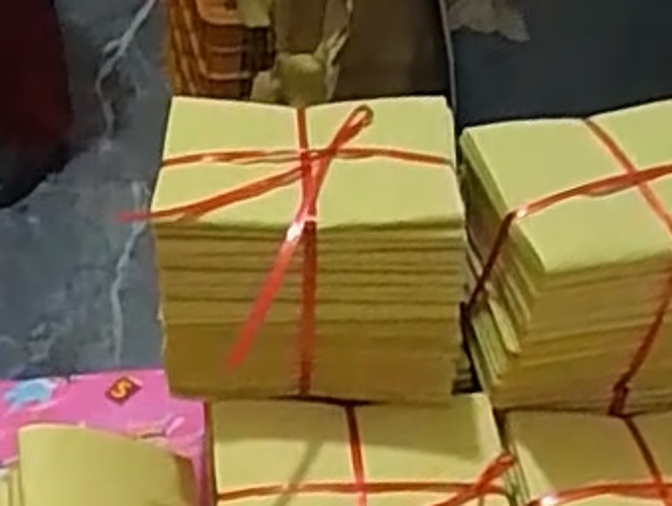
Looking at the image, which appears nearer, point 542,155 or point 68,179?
point 542,155

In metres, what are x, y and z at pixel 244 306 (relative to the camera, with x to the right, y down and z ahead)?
(-0.049, 0.028, 0.599)

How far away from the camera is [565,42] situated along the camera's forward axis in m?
1.299

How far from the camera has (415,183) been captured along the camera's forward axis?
1.979ft

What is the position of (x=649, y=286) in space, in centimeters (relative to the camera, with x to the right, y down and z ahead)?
(16.6, 1.8, 59.4)

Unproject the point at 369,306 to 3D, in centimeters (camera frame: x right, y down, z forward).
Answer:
(1.8, 2.9, 60.3)

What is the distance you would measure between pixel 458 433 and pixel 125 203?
149.3cm

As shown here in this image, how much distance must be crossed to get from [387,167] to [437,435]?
0.163m

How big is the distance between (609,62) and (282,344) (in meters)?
0.838

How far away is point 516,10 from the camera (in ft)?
4.145

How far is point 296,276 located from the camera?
1.913ft

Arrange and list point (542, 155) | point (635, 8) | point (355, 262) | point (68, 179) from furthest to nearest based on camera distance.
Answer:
point (68, 179) > point (635, 8) > point (542, 155) > point (355, 262)

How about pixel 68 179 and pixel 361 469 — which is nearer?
pixel 361 469

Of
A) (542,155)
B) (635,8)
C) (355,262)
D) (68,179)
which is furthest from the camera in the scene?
(68,179)

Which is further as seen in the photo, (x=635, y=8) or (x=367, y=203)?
(x=635, y=8)

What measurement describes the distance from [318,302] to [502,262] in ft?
0.344

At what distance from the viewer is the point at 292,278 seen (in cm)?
58.4

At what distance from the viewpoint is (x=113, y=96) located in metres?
2.290

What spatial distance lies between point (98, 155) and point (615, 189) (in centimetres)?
166.2

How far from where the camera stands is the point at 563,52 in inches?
51.47

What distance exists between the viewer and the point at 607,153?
63.2cm

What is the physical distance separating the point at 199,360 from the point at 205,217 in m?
0.094

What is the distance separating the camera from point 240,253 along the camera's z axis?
0.579 m
